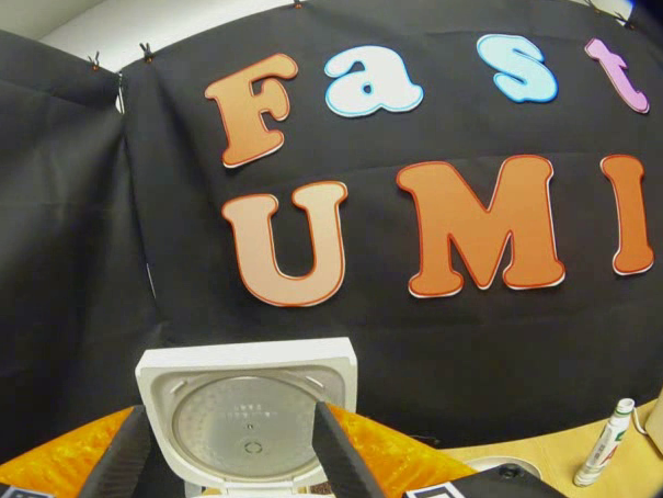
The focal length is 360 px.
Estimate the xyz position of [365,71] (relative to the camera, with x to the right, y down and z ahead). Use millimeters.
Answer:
(122, -508, 801)

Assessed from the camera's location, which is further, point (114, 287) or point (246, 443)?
point (114, 287)

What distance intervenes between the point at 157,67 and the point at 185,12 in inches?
12.79

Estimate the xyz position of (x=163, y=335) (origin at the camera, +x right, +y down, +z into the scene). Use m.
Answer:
(-0.502, 0.303, 0.950)

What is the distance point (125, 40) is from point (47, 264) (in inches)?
47.43

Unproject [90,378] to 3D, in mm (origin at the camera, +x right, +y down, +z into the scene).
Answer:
(-563, 364, 643)

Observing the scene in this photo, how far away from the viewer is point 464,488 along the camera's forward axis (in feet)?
0.233

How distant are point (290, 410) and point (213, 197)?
2.499 feet

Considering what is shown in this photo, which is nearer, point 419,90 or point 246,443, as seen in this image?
point 246,443

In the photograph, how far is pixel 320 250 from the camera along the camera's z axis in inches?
33.02

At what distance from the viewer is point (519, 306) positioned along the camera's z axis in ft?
2.311

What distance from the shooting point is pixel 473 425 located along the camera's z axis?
714 mm

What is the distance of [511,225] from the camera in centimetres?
71.1

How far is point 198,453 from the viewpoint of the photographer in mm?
342

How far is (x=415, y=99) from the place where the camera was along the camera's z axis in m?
0.769

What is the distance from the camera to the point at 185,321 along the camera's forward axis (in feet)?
3.142

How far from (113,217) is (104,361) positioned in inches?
18.59

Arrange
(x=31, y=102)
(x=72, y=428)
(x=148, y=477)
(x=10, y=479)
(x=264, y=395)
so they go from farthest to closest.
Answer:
(x=148, y=477) > (x=31, y=102) > (x=72, y=428) > (x=264, y=395) > (x=10, y=479)

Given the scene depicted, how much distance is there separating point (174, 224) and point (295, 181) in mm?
406

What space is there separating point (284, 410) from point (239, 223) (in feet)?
2.176

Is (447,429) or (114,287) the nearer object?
(447,429)

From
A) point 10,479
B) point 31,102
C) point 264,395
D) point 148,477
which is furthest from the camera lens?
point 148,477

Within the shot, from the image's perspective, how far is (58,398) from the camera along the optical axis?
533 millimetres
